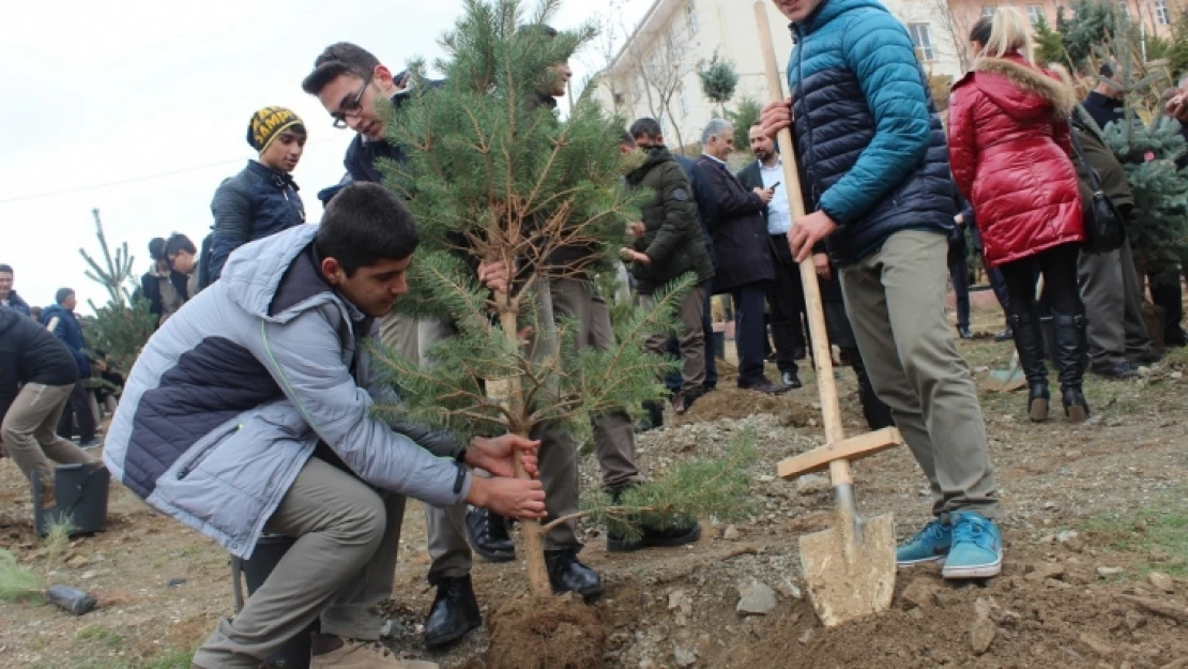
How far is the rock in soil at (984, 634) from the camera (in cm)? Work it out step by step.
Edge pixels: (981, 619), (981, 654)
True size ≈ 9.0 cm
Size in pixels = 654 − 619 = 35 px
Focal length ≈ 930 px
Depth = focal length × true size ÷ size in pixels = 930 × 9.0 ÷ 35 = 239.1 cm
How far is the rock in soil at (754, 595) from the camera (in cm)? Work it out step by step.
Edge pixels: (737, 602), (777, 602)
True size ≈ 12.5 cm
Size in pixels = 777 − 737 = 40 px
Depth = focal length × true size ÷ size in pixels = 930 × 12.5 ÷ 40 = 290.6 cm
